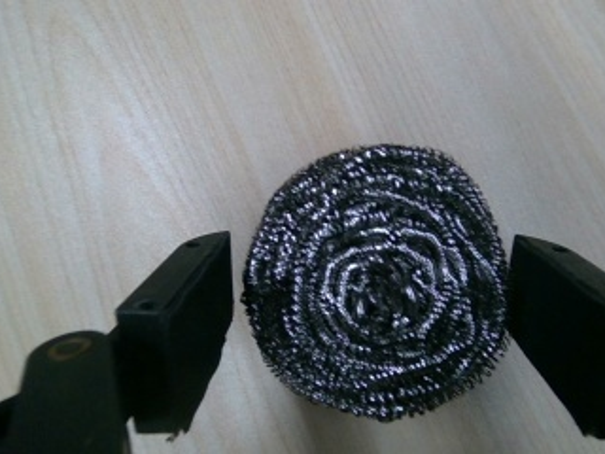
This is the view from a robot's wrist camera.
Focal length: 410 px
what depth is point (365, 106) at
Report lengths in cm. Round it. Number only. -> 12
If I'm looking through this camera, how far away is point (570, 31), in cm? Round it. Number only. -> 12
Does point (318, 174) fall at a range of less than 6 centimeters from the camera? Yes or no? -> No.
